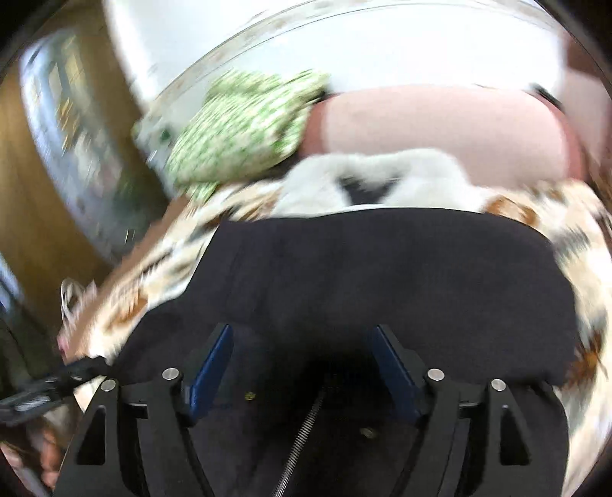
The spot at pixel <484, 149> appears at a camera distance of 12.9 in.
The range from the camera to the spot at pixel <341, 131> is 18.3 in.
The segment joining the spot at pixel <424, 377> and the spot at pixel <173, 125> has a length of 48.8 in.
